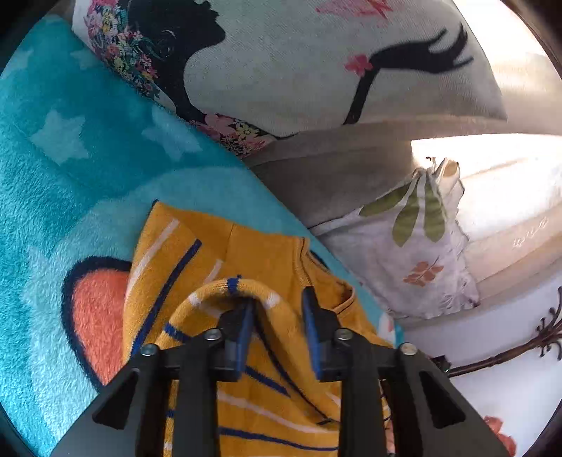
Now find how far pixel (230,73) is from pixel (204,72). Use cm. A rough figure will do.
2 centimeters
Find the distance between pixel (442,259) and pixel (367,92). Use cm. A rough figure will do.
29 centimeters
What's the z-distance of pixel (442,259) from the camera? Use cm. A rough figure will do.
27 centimeters
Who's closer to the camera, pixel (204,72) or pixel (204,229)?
pixel (204,72)
